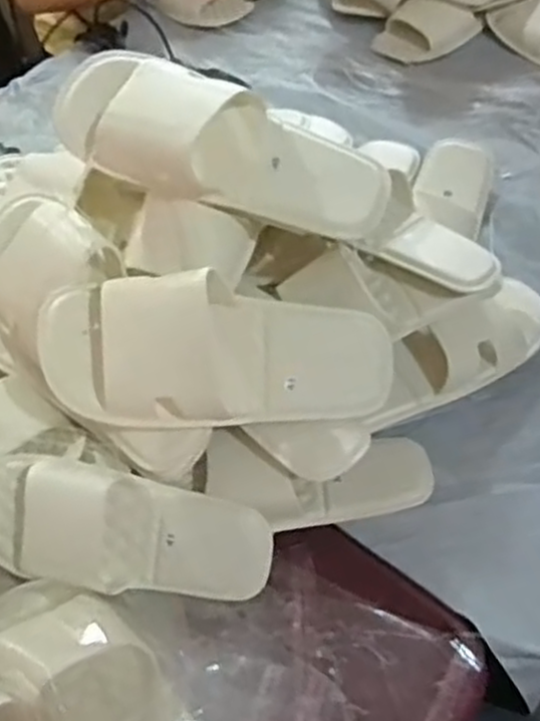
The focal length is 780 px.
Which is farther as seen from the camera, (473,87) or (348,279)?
(473,87)

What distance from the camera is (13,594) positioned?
60.5 cm

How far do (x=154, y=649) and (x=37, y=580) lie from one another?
118 millimetres

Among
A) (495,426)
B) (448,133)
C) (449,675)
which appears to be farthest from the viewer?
(448,133)

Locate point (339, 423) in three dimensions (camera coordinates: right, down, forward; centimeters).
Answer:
(5.5, 5.0, 61.4)

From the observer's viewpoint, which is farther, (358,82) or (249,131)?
(358,82)

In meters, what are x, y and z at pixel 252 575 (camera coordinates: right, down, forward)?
(-0.014, 0.168, 0.605)

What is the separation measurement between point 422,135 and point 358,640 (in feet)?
1.978

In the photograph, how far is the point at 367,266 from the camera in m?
0.700

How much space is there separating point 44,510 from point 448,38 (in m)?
0.793

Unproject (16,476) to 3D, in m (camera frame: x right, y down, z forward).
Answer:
(-0.202, 0.092, 0.622)

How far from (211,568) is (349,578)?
11.0 cm

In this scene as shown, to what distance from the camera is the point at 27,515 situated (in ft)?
1.953

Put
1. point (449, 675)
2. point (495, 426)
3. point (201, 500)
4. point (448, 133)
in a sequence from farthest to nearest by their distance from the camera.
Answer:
point (448, 133) > point (495, 426) > point (201, 500) > point (449, 675)

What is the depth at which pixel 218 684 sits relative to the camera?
22.60 inches

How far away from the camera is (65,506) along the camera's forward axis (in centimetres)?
58.8

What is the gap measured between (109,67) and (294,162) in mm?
167

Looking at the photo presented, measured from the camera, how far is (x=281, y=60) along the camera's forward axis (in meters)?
1.014

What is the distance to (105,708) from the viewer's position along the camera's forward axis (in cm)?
55.3

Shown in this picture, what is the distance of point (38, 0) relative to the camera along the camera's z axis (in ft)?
3.750

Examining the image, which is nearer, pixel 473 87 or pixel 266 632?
pixel 266 632

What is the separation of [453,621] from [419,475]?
122 mm

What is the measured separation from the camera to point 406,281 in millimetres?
694
